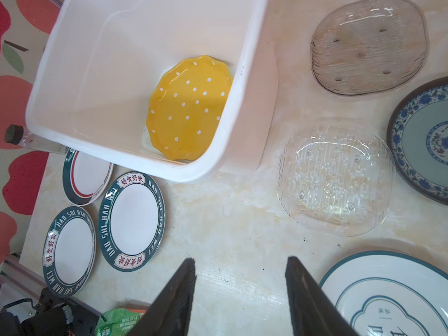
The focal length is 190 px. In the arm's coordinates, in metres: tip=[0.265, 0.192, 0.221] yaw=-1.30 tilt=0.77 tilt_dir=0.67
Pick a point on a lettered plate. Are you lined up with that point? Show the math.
Lettered plate: pixel (392, 294)
Where the gripper would land if lowered straight down: (287, 231)
Gap right in the picture ≈ 0.121 m
Gap up in the picture ≈ -0.064 m
Picture right, in the arm's axes = (cos(yaw), sin(yaw)) = (cos(-1.30), sin(-1.30)) = (0.267, -0.964)
Picture up, in the arm's axes = (-sin(yaw), cos(yaw)) = (0.964, 0.267)
Move = gap right × picture right + gap up × picture up = 0.121 × (0.267, -0.964) + (-0.064) × (0.964, 0.267) = (-0.029, -0.134) m
Goal = tip + move = (0.265, 0.192) + (-0.029, -0.134) = (0.236, 0.058) m
Distance to move = √((-0.029)² + (-0.134)²) = 0.137 m
Lined up (within 0.02 m)? 0.137 ≥ 0.02, so no
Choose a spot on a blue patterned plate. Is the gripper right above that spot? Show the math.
Blue patterned plate: pixel (447, 126)
Where the gripper would land if lowered straight down: (287, 231)
Gap right in the picture ≈ 0.205 m
Gap up in the picture ≈ 0.127 m
Picture right, in the arm's axes = (cos(yaw), sin(yaw)) = (cos(-1.30), sin(-1.30)) = (0.267, -0.964)
Picture up, in the arm's axes = (-sin(yaw), cos(yaw)) = (0.964, 0.267)
Move = gap right × picture right + gap up × picture up = 0.205 × (0.267, -0.964) + 0.127 × (0.964, 0.267) = (0.177, -0.164) m
Goal = tip + move = (0.265, 0.192) + (0.177, -0.164) = (0.442, 0.028) m
Distance to move = √(0.177² + (-0.164)²) = 0.241 m
Lined up (within 0.02 m)? 0.241 ≥ 0.02, so no
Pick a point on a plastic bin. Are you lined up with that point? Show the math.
Plastic bin: pixel (116, 43)
Where the gripper would land if lowered straight down: (287, 231)
Gap right in the picture ≈ -0.281 m
Gap up in the picture ≈ 0.307 m
Picture right, in the arm's axes = (cos(yaw), sin(yaw)) = (cos(-1.30), sin(-1.30)) = (0.267, -0.964)
Picture up, in the arm's axes = (-sin(yaw), cos(yaw)) = (0.964, 0.267)
Move = gap right × picture right + gap up × picture up = -0.281 × (0.267, -0.964) + 0.307 × (0.964, 0.267) = (0.221, 0.353) m
Goal = tip + move = (0.265, 0.192) + (0.221, 0.353) = (0.486, 0.545) m
Distance to move = √(0.221² + 0.353²) = 0.416 m
Lined up (within 0.02 m)? 0.416 ≥ 0.02, so no
